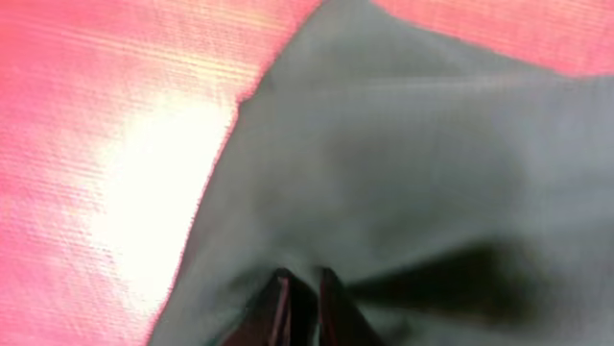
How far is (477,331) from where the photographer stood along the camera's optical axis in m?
0.123

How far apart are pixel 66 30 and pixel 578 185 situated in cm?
22.0

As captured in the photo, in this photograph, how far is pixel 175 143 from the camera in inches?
4.88

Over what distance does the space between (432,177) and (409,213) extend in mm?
17

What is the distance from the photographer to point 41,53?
12.8 centimetres

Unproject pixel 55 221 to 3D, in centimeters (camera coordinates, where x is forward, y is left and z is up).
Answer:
(11.8, 9.7, -1.8)

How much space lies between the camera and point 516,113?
125 millimetres

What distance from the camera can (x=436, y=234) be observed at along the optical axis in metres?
0.123

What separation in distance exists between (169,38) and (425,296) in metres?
0.148

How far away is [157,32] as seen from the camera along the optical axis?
130 mm

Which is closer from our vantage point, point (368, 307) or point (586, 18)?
point (368, 307)

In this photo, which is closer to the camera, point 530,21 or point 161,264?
point 161,264

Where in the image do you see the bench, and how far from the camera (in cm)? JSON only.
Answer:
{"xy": [86, 106], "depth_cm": 12.4}

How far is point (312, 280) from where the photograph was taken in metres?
0.116

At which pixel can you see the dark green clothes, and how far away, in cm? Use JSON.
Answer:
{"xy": [413, 164], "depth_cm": 12.2}

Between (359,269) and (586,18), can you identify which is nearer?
(359,269)

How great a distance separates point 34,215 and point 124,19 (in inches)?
3.39

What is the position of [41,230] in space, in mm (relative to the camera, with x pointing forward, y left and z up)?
(118, 102, -21)

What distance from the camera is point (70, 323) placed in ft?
0.369
